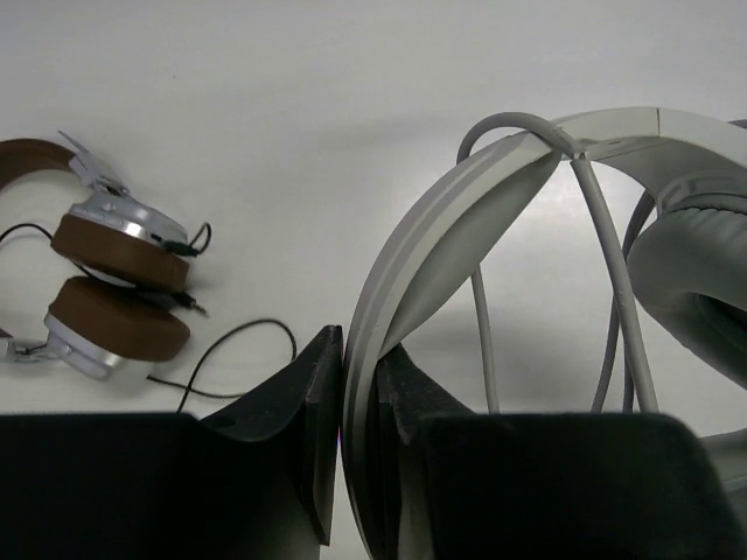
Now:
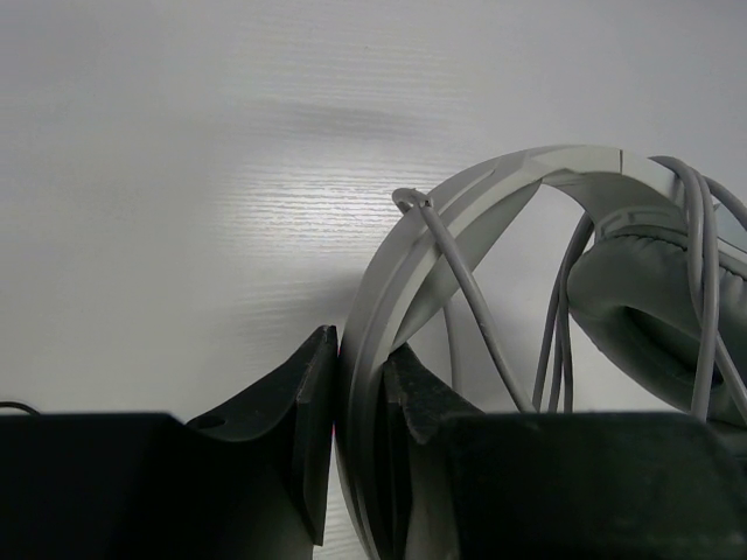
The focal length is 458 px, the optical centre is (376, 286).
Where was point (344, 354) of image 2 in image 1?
on the gripper
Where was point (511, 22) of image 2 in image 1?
out of view
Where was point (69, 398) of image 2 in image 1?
[304, 315]
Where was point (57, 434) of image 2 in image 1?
on the gripper
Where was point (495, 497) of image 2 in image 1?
on the gripper
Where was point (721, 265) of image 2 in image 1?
out of view
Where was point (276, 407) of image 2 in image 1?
on the gripper
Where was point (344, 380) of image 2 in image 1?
on the gripper
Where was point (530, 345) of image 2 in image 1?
hidden
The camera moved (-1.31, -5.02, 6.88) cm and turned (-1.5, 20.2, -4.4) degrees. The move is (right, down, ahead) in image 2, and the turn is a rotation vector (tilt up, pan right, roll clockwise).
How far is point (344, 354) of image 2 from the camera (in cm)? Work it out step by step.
In image 1: it moves with the camera, so can't triangulate
Depth by eye ≈ 12.2 cm
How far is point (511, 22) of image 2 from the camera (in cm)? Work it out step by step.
In image 1: out of view, so can't triangulate
Depth by eye ≈ 31.8 cm
